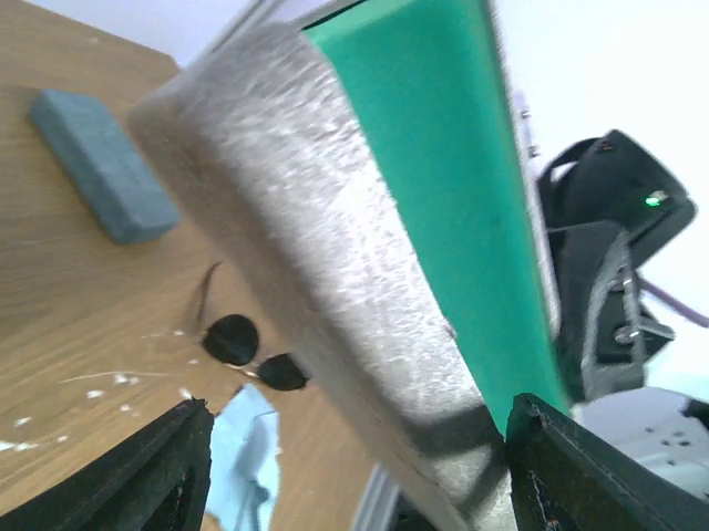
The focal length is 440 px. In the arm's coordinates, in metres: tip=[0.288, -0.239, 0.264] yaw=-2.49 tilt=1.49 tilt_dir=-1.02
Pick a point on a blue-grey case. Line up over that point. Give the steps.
Blue-grey case: at (103, 166)
Going straight down, the gripper lands: below the picture
Gap right in the picture: about -0.111 m
Gap up in the picture: about 0.335 m
Picture right, in the arm's axes = (cos(yaw), sin(yaw)) = (cos(-2.49), sin(-2.49)) = (-0.795, -0.606)
Picture up, in the arm's axes = (-sin(yaw), cos(yaw)) = (0.606, -0.795)
Move = gap right * picture right + gap up * picture up = -0.111 * (-0.795, -0.606) + 0.335 * (0.606, -0.795) = (0.291, -0.199) m
New position = tip + move = (0.288, -0.239) + (0.291, -0.199) = (0.579, -0.438) m
Length of the move = sqrt(0.291^2 + (-0.199)^2) = 0.353 m
Lined up before moving (within 0.02 m)? 0.353 >= 0.02, so no
